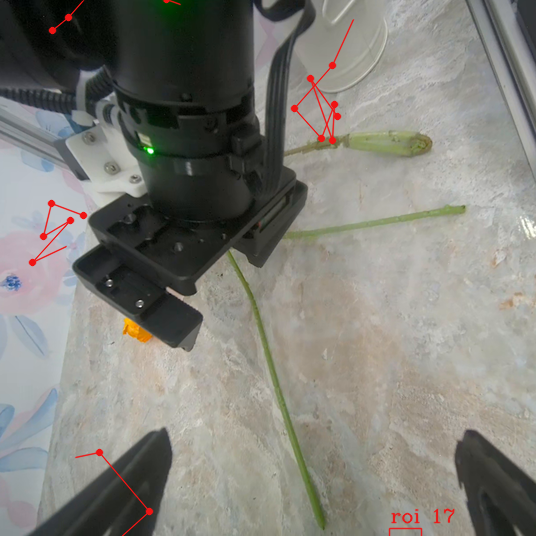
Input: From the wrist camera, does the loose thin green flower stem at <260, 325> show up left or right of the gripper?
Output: To reach the loose thin green flower stem at <260, 325>, the hand has to go left.
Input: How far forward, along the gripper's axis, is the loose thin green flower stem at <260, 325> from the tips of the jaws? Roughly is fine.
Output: The gripper's remaining advance to be level with the loose thin green flower stem at <260, 325> is 194 millimetres.
